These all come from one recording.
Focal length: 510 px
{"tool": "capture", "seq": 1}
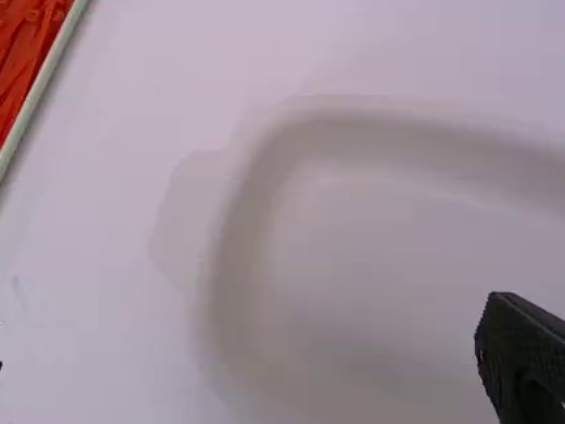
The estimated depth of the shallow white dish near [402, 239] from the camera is 9 in.
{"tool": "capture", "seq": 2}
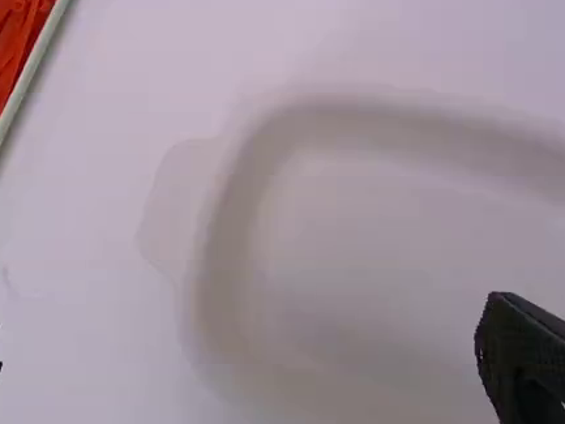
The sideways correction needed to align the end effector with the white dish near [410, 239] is 3 in to the right.
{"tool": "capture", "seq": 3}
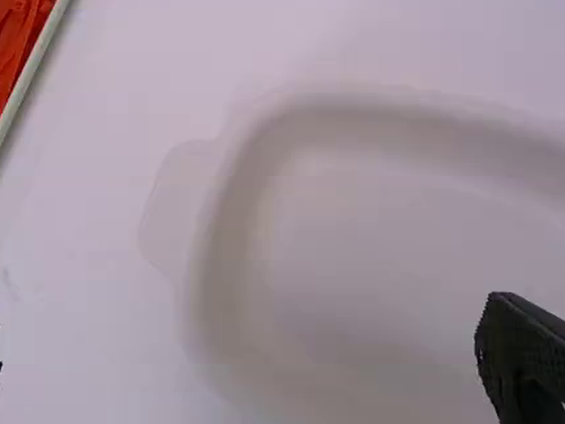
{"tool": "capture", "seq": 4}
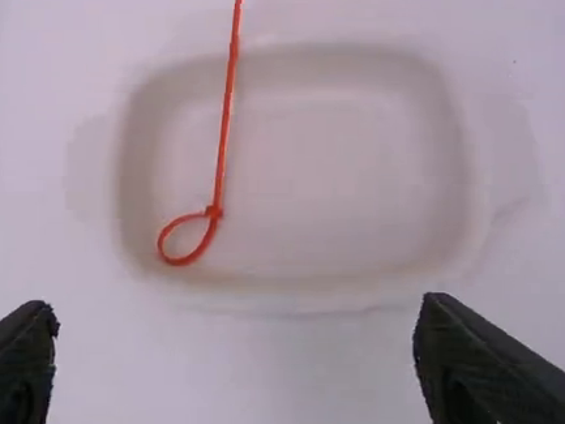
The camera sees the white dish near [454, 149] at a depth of 10 in.
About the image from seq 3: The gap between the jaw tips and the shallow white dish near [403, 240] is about 6 in.
